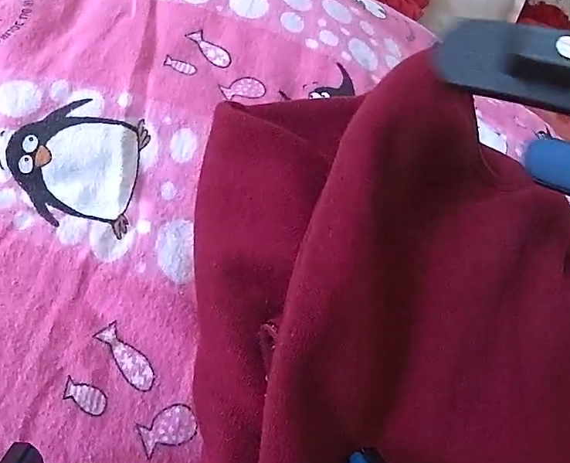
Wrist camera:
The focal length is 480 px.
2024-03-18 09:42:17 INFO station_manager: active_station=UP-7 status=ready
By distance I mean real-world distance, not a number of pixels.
**Point (x=32, y=459) is how far from point (x=352, y=87)?**
about 197 mm

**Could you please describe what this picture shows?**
The picture shows a folded dark red cloth item lying on pink fabric printed with penguins, fish and pale bubbles, with parts of dark and blue objects visible at the edges.

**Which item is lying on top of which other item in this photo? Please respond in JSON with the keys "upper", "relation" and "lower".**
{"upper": "dark red cloth", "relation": "on", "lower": "pink patterned fabric"}

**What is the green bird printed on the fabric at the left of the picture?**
It is a black and white penguin.

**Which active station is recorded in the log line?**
The active station recorded is UP-7.

